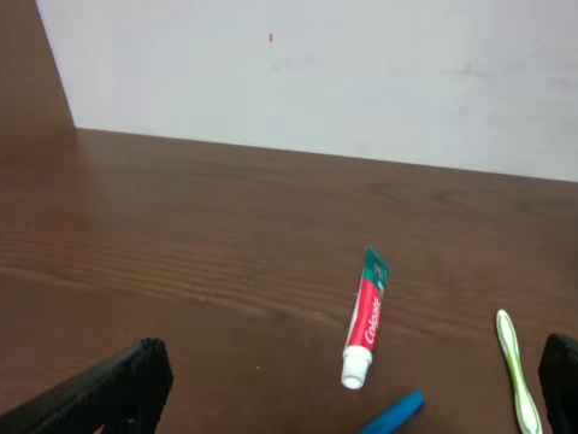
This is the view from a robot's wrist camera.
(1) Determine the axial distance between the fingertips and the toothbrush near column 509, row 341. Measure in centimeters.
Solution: 16.5cm
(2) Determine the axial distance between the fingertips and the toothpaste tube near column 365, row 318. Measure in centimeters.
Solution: 17.0cm
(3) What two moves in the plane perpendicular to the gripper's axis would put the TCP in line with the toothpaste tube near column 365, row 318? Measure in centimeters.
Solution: right 1.5cm, then down 13.3cm
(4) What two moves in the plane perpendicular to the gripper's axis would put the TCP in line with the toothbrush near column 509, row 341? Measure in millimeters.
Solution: right 131mm, then down 153mm
